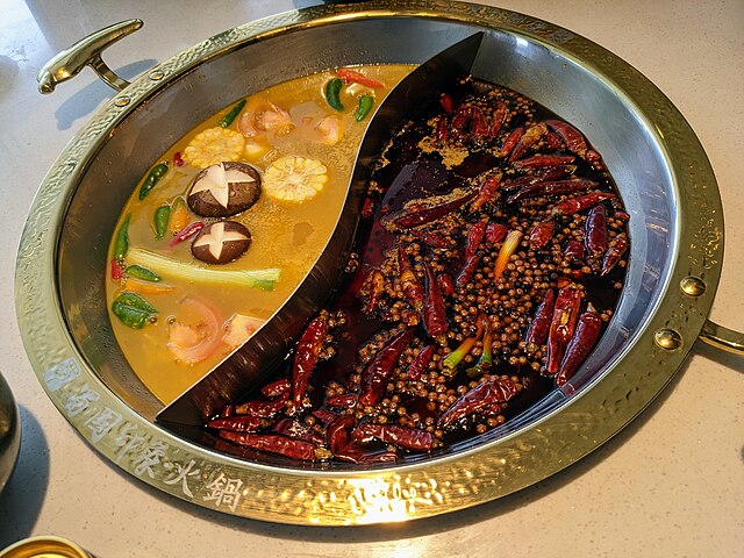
Seen from the camera, of the carved mushroom at (224,190) and the dried red chili pepper at (273,444) the further one is the carved mushroom.
The longest side of the sliced corn cob at (214,147) is approximately 4.5 centimetres.
As far as I can tell, the sliced corn cob at (214,147) is 67.3 centimetres from the camera.
